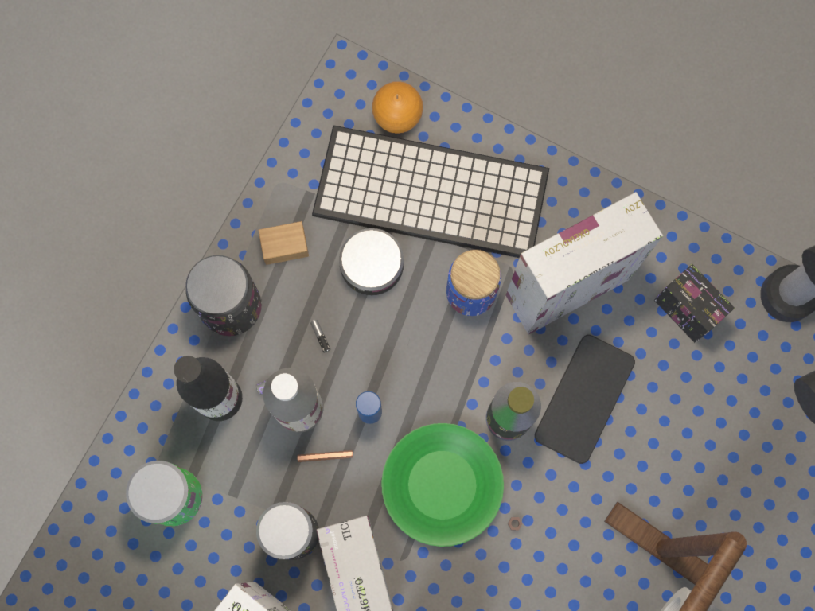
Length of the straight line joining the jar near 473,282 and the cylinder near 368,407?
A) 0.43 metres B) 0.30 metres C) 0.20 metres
C
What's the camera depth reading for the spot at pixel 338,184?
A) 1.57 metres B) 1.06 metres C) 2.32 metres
A
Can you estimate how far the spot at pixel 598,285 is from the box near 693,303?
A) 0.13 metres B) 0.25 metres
A
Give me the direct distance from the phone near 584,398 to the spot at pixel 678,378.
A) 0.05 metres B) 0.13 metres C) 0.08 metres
B
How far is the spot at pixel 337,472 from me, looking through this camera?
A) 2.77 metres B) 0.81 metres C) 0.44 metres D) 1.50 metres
D
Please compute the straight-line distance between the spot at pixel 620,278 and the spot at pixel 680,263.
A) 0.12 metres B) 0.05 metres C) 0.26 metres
A
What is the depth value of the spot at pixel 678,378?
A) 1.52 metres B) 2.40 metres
A
